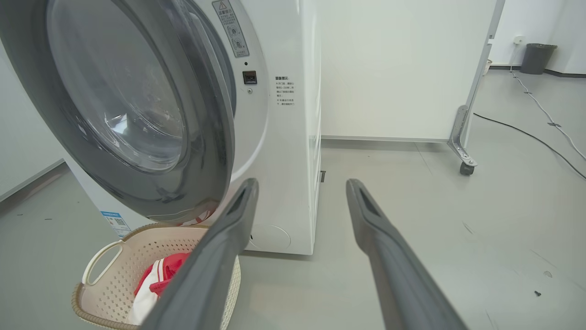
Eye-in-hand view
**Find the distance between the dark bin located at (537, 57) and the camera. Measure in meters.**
2.164 meters

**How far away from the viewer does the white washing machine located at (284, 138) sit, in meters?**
0.386 meters

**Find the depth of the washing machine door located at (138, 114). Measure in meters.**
0.450 meters

